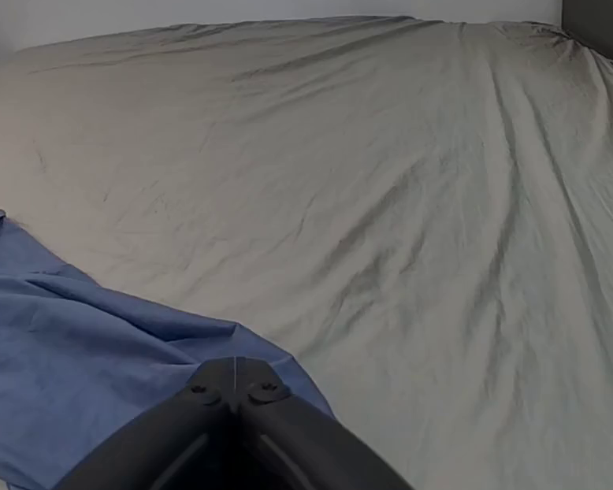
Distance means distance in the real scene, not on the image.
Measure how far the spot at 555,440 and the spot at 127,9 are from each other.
About 61.2 inches
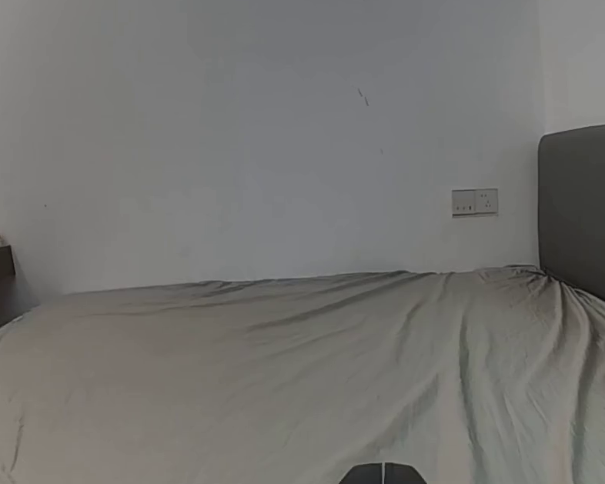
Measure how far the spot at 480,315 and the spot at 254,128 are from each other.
About 40.1 inches
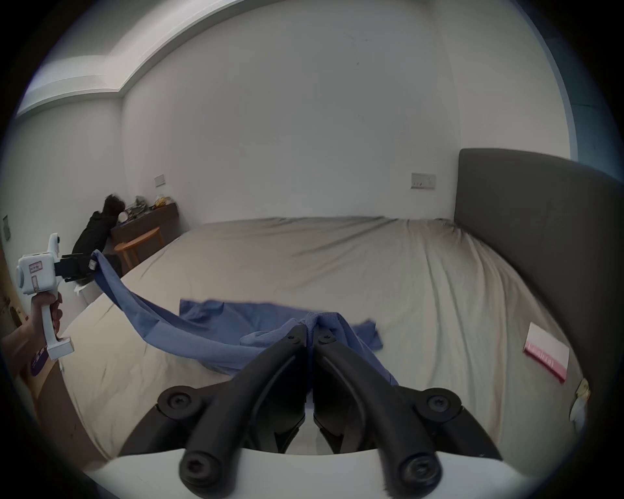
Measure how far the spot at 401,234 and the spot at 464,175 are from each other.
About 23.5 inches
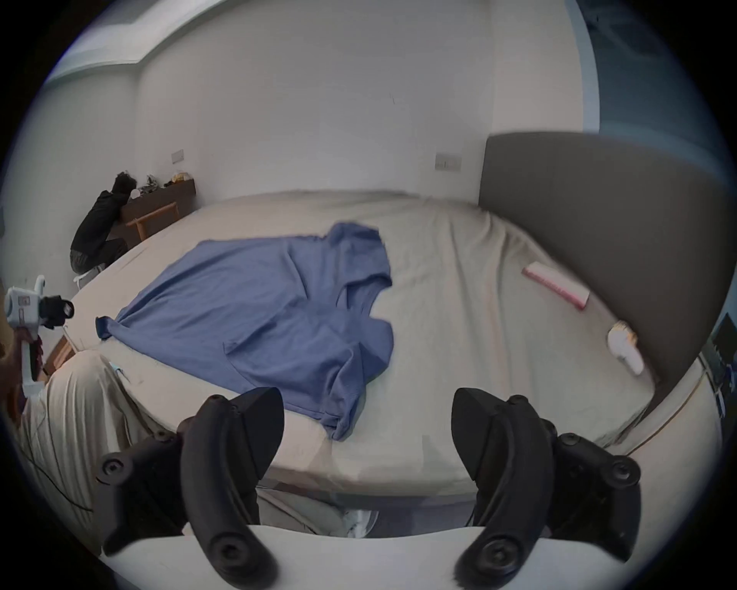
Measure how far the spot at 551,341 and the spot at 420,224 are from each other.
About 24.1 inches
